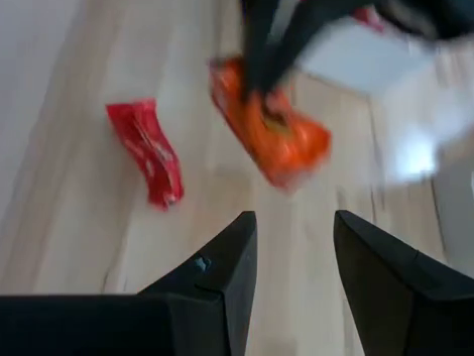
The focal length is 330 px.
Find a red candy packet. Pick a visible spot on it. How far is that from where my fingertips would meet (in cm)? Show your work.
Where the fingertips would meet: pixel (305, 228), depth ≈ 10.9 cm
Red candy packet: pixel (131, 115), depth ≈ 24.1 cm
Ahead = object depth - fingertip depth = 24.1 - 10.9 = 13.2 cm
Right of the fingertips ≈ -11.5 cm
Down from the fingertips ≈ -6.0 cm
Distance = √(ahead² + right² + down²) = √(13.2² + (-11.5)² + (-6.0)²) = 18.5 cm
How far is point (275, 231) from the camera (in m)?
0.275
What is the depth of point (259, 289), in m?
0.250
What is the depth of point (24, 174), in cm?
21.0
